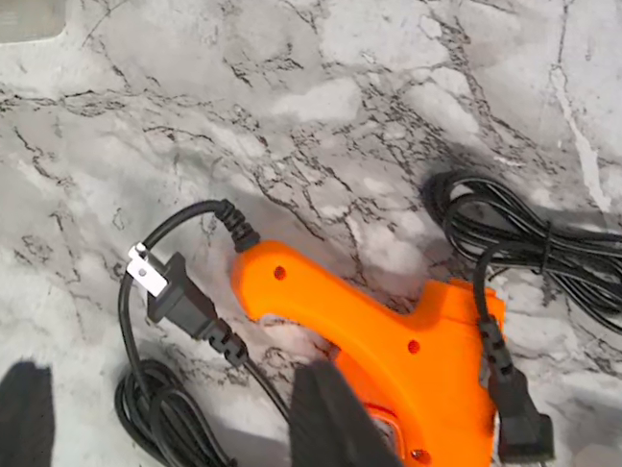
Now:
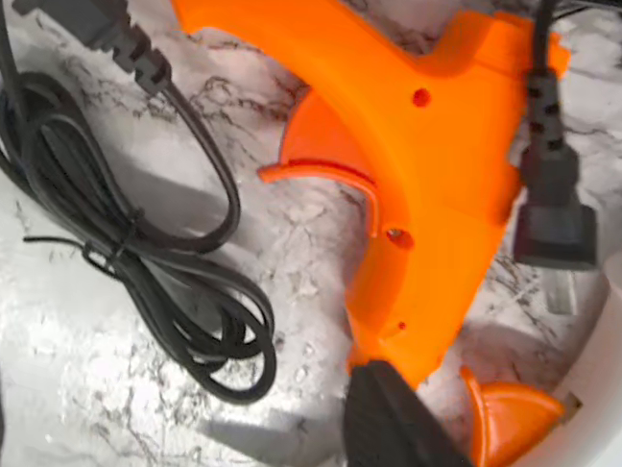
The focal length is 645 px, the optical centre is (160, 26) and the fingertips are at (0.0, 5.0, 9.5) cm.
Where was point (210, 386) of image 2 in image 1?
out of view
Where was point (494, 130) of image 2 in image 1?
[466, 364]
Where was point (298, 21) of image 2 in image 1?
[324, 303]
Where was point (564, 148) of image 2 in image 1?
[514, 372]
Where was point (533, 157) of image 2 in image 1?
[494, 381]
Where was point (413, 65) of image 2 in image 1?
[403, 324]
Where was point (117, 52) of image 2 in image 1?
[212, 340]
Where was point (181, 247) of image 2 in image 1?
out of view
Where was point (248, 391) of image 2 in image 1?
out of view
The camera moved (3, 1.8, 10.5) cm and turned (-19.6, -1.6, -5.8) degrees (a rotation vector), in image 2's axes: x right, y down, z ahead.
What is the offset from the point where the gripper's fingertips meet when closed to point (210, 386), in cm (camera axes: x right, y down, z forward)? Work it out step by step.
In image 1: out of view, so can't triangulate
Depth by eye: about 18.3 cm
Right of the camera: about 1.4 cm
Down from the camera: about 9.5 cm
From the fingertips = (right, down, depth) - fingertips = (1.4, 9.5, 18.3) - (0.0, 5.0, 9.5) = (1.4, 4.5, 8.8) cm
Is that point where the fingertips would close? no
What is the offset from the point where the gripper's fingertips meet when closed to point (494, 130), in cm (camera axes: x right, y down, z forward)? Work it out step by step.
In image 1: (466, 364)
Lens distortion: small, but non-square pixels can throw off triangulation
Depth by eye: about 16.7 cm
Right of the camera: about 8.6 cm
Down from the camera: about 2.5 cm
From the fingertips = (right, down, depth) - fingertips = (8.6, 2.5, 16.7) - (0.0, 5.0, 9.5) = (8.6, -2.5, 7.2) cm
Is that point where the fingertips would close? no
